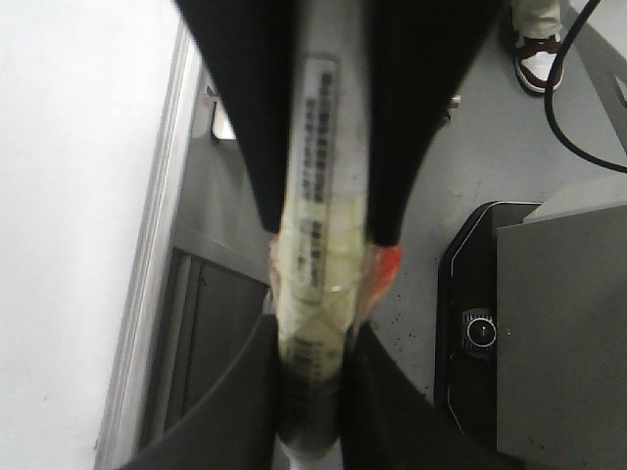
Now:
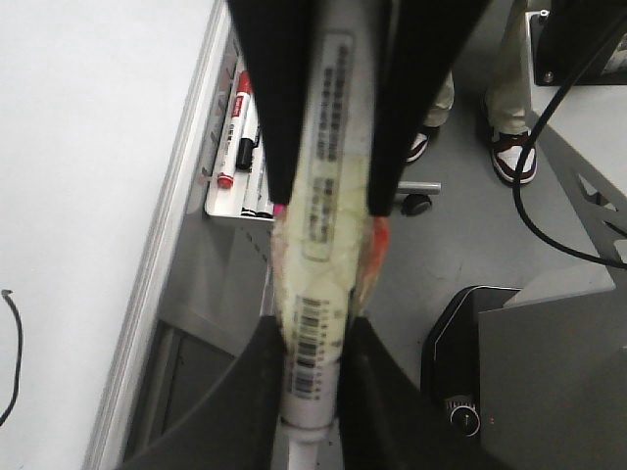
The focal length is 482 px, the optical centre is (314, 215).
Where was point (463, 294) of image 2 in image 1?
[482, 210]
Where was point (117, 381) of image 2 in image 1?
[134, 311]
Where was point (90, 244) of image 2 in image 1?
[92, 173]
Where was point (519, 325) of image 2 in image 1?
[540, 240]
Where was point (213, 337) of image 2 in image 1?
[230, 262]
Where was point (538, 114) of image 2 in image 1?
[577, 10]
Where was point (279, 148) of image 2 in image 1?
moved
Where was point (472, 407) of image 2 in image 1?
[489, 319]
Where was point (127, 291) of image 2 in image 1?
[137, 221]
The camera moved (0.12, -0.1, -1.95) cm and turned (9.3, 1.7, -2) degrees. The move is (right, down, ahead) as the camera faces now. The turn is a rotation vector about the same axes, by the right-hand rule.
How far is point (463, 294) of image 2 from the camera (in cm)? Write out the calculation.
Match in image 1: (482, 210)
Lens distortion: small
Corrected for the turn = (482, 210) rotated by (-9.3, -1.7, 2) degrees = (467, 294)
Parallax in x = 467 - 463 = 4 px, too small to triangulate
Depth ≈ 106.4 cm
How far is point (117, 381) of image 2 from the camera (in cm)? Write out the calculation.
Match in image 1: (134, 311)
Lens distortion: small
Corrected for the turn = (134, 311) rotated by (-9.3, -1.7, 2) degrees = (104, 390)
Parallax in x = 104 - 117 = -13 px
Pixels from centre = 104 - 314 = -210 px
Depth = (focal length × move right - pixels from centre × move ahead) / parallax = (482 × 0.12 - (-210) × (-1.95)) / (-13) = (57.84 - 409.5) / (-13) = -351.66 / (-13) = 27.1 cm
